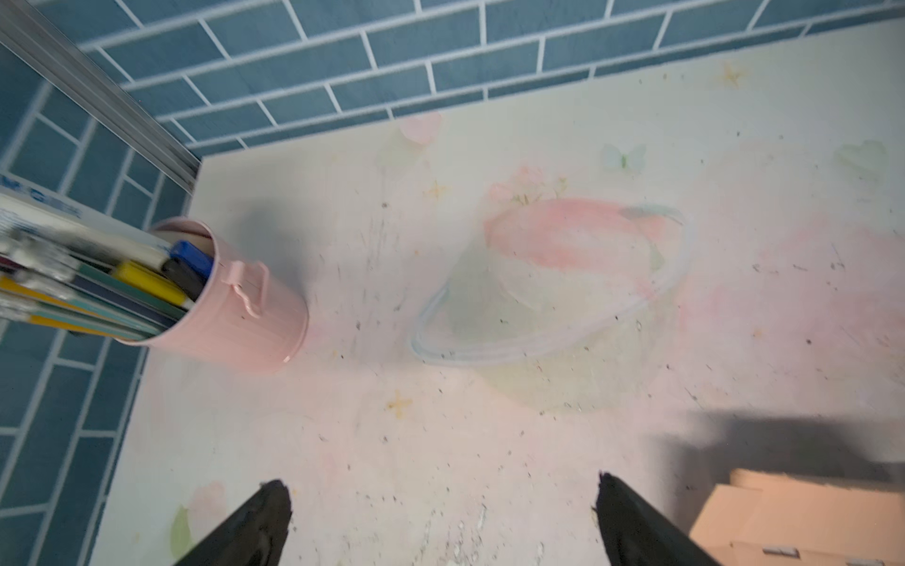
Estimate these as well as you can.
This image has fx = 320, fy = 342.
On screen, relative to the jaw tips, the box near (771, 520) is lower.
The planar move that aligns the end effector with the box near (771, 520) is 21.2 cm to the right and 12.0 cm down.
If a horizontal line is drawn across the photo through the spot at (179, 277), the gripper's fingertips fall below it.
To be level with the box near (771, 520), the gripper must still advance 6.1 cm.
